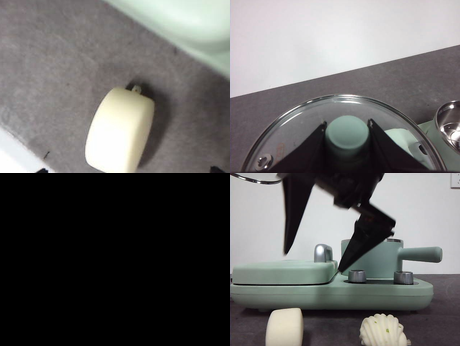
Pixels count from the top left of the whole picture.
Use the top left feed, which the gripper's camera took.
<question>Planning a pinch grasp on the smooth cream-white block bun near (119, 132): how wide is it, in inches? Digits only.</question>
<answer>1.7</answer>
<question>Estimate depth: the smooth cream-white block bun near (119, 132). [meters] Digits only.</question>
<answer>0.181</answer>
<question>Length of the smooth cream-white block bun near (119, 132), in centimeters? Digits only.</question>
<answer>7.0</answer>
